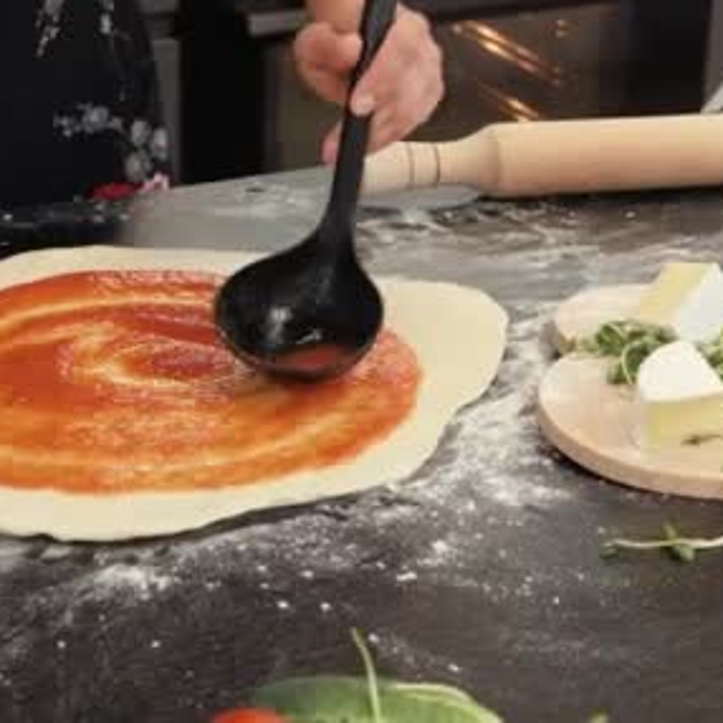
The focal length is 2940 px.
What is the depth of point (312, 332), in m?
1.55
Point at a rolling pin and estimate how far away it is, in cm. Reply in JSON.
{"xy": [570, 155], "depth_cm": 178.5}
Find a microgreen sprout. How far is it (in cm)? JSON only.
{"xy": [683, 542], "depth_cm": 138.4}
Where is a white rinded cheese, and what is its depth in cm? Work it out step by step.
Location: (678, 398)
Endpoints: (666, 446), (691, 345)
Apparent span = √((691 - 666)² + (446 - 345)²) = 104 px
Actual span ≈ 5.1 cm
Depth = focal length · actual span / apparent span = 2940 · 5.1 / 104 = 144.2 cm
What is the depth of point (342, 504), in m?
1.43
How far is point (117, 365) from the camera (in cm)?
156.6
